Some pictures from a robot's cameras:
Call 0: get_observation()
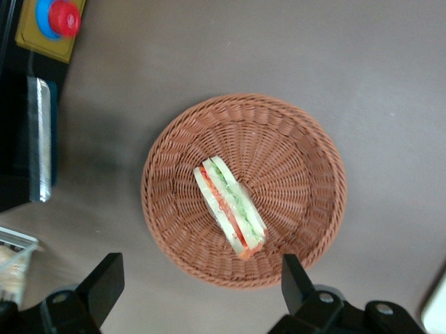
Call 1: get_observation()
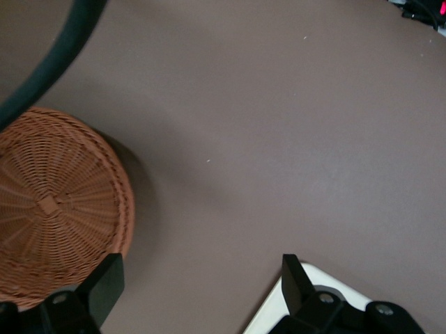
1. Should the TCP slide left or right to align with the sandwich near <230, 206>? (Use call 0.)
right
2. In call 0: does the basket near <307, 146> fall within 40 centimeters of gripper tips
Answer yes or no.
Yes
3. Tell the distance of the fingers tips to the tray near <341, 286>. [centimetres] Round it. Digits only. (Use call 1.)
36
